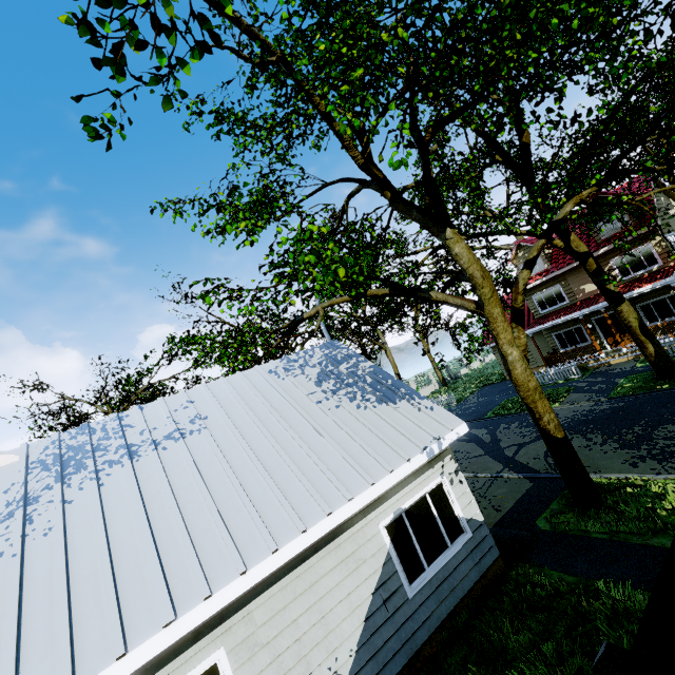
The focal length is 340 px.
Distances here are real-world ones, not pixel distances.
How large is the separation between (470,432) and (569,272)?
12691 mm

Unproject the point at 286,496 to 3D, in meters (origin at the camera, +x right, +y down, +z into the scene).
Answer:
(-0.89, 2.75, 5.85)

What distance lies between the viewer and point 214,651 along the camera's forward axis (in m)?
4.70

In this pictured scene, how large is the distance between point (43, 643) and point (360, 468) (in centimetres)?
471

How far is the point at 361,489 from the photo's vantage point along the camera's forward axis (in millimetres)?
6004

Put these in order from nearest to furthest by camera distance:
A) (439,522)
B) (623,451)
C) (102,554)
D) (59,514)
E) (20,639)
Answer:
(20,639)
(102,554)
(59,514)
(439,522)
(623,451)

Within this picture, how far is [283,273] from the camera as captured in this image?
8250 mm

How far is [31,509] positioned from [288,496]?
417 cm

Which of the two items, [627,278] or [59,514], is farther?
[627,278]

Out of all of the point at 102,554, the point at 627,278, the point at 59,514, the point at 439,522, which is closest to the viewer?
the point at 102,554

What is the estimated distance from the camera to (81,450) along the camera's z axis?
663 cm

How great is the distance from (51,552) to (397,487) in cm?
572

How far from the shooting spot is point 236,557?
4891mm

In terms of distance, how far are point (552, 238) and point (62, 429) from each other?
3418 cm

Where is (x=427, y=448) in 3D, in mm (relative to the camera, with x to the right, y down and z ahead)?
(1848, 2281, 6918)

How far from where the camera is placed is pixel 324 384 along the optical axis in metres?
8.78

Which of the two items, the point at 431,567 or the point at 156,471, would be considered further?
the point at 431,567

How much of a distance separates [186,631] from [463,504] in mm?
5680

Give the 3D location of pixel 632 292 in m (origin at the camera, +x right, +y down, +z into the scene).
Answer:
(15.93, -2.42, 18.23)

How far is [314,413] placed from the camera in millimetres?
7758

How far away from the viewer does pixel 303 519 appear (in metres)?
5.48

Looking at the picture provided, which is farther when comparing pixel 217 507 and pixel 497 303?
pixel 497 303

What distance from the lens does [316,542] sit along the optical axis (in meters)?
5.79
